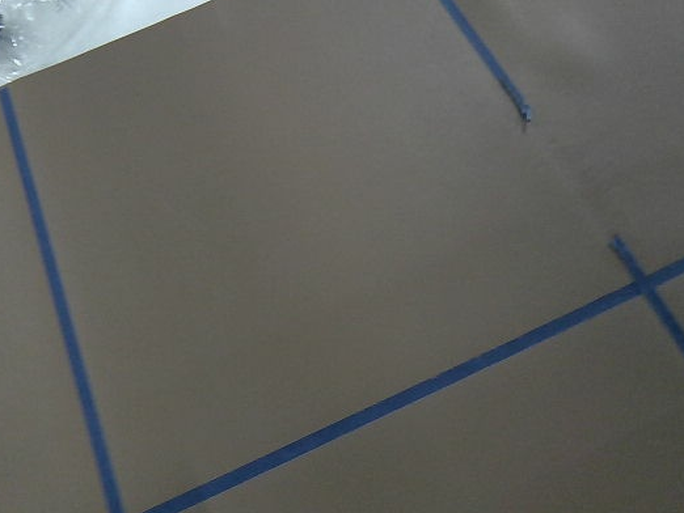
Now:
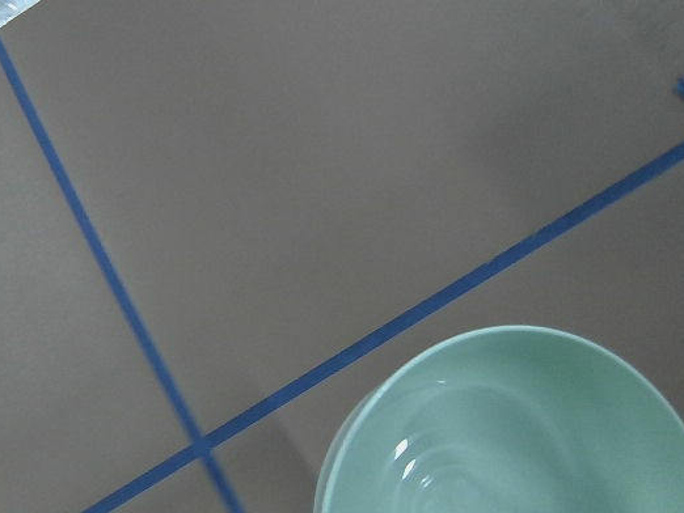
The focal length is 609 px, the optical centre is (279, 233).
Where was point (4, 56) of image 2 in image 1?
[9, 108]
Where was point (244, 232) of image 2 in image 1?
[207, 313]
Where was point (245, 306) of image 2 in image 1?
[196, 387]
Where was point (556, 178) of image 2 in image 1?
[503, 309]
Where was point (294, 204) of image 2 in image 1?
[259, 294]
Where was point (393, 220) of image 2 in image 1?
[351, 324]
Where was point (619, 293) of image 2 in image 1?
[550, 425]
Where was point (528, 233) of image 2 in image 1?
[474, 356]
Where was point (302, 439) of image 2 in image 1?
out of view
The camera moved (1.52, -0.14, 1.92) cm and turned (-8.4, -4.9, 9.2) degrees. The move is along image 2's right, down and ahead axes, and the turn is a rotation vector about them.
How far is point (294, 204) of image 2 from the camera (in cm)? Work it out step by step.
Same point in image 1: (259, 294)
Lens distortion: small
With the camera's turn undone = (259, 294) rotated by (8.4, 4.9, -9.2) degrees = (314, 203)
Parallax in x = 314 - 294 = 20 px
Pixels from centre = 314 - 279 = 35 px
Depth = (focal length * move right - pixels from centre * move ahead) / parallax = (609 * 1.52 - 35 * 1.92) / 20 = (925.68 - 67.2) / 20 = 858.48 / 20 = 42.9 cm
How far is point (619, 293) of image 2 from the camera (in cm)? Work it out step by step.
Same point in image 1: (550, 425)
Lens distortion: small
With the camera's turn undone = (550, 425) rotated by (8.4, 4.9, -9.2) degrees = (626, 287)
Parallax in x = 626 - 619 = 7 px, too small to triangulate
Depth by eye: about 37.4 cm
